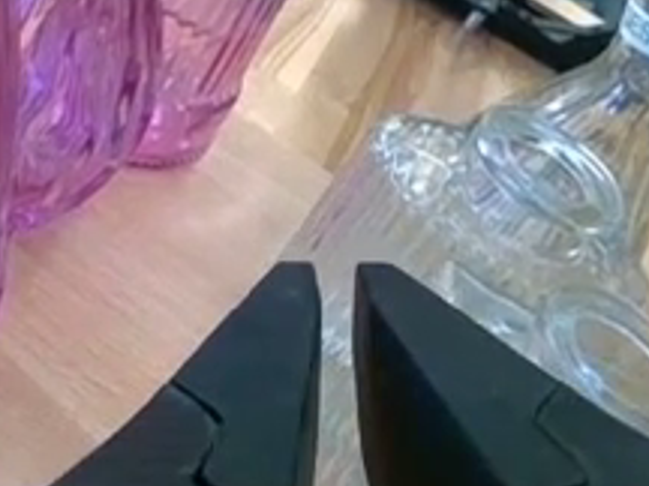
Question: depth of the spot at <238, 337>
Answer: 8.5 centimeters

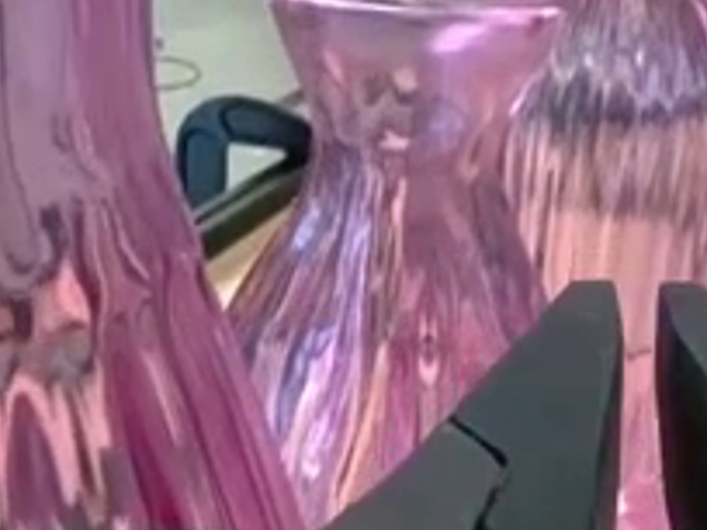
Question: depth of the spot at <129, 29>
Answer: 7.6 centimeters

